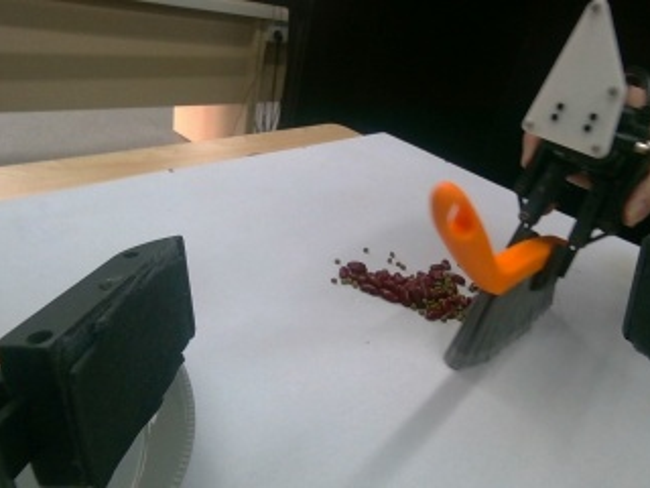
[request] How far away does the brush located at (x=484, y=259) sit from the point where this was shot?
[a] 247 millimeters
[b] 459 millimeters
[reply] a
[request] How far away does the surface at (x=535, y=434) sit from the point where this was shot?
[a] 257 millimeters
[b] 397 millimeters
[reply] a
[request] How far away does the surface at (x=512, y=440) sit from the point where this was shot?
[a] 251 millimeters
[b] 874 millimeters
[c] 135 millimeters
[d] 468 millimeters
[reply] a
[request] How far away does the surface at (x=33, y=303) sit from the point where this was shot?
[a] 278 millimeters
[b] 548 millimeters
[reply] a
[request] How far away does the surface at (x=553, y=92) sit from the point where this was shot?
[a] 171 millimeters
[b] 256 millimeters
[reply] b
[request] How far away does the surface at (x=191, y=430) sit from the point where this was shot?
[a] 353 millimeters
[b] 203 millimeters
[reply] b
